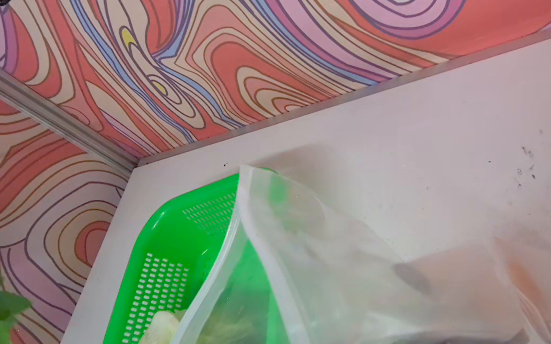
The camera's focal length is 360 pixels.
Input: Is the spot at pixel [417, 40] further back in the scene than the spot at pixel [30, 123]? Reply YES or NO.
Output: NO
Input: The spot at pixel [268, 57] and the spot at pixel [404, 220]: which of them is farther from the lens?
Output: The spot at pixel [268, 57]
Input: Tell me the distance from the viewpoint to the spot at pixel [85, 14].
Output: Approx. 63.3 centimeters
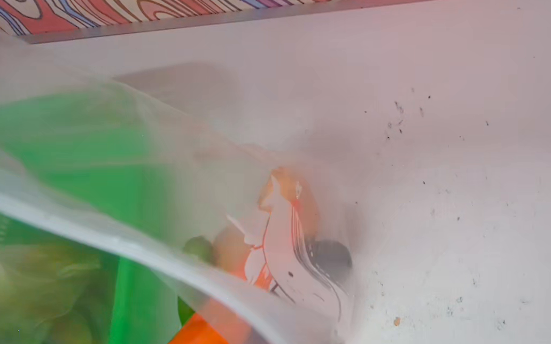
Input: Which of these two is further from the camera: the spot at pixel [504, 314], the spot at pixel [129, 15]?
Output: The spot at pixel [129, 15]
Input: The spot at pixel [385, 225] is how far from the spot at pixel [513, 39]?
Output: Approx. 27.4 centimeters
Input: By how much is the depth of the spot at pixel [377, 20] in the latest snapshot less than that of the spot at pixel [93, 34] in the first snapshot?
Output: 18.6 centimeters
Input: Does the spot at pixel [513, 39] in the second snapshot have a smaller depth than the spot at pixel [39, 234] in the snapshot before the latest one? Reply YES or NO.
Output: YES
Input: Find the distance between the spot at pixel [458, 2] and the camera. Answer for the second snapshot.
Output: Approx. 44.8 centimeters
